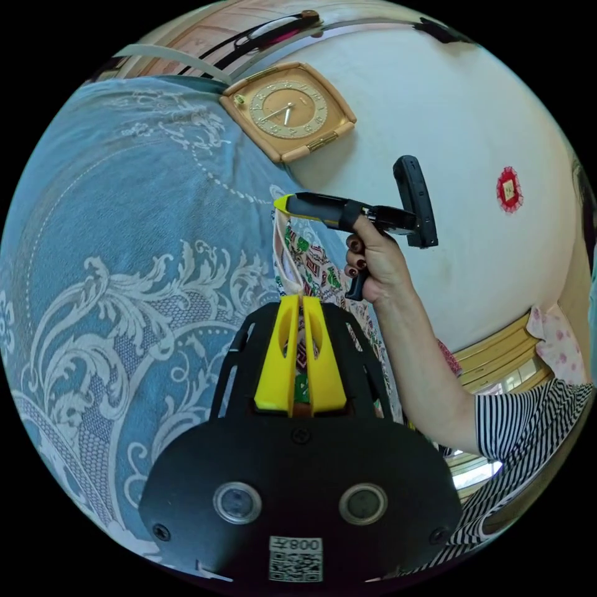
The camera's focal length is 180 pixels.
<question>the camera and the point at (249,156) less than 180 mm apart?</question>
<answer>No</answer>
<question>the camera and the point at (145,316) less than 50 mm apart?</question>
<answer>No</answer>
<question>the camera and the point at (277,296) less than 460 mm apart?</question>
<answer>Yes</answer>
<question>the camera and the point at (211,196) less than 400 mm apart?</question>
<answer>Yes</answer>
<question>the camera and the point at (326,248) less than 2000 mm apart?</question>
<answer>Yes</answer>
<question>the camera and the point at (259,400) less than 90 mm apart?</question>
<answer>Yes</answer>
